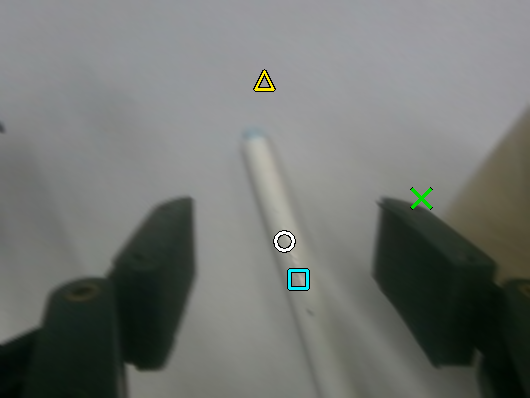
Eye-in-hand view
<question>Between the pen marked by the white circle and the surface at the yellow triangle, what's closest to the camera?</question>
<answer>the pen marked by the white circle</answer>
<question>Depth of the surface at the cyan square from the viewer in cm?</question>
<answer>15.5 centimeters</answer>
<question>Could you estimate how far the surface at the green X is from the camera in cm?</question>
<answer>17.6 centimeters</answer>
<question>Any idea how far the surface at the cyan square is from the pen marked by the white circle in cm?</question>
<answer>1.8 centimeters</answer>
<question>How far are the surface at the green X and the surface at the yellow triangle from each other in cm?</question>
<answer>11.4 centimeters</answer>
